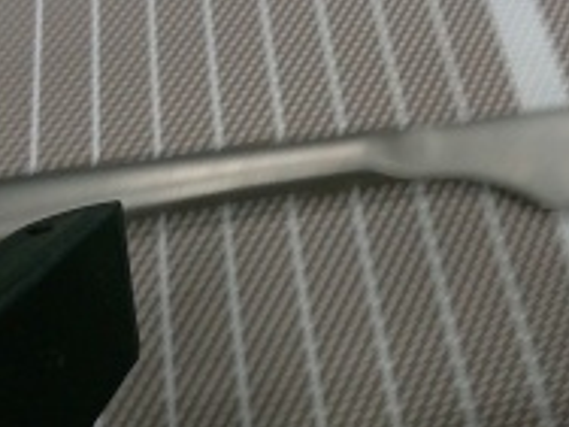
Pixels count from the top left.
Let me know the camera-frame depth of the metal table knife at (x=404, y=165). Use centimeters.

12.5 cm

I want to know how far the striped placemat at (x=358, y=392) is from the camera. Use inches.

4.5 in

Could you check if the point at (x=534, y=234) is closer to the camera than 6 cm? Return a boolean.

false

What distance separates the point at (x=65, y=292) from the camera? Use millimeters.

79 mm

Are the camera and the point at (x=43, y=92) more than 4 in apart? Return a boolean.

true

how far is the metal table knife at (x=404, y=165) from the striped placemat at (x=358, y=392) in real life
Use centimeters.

4.3 cm

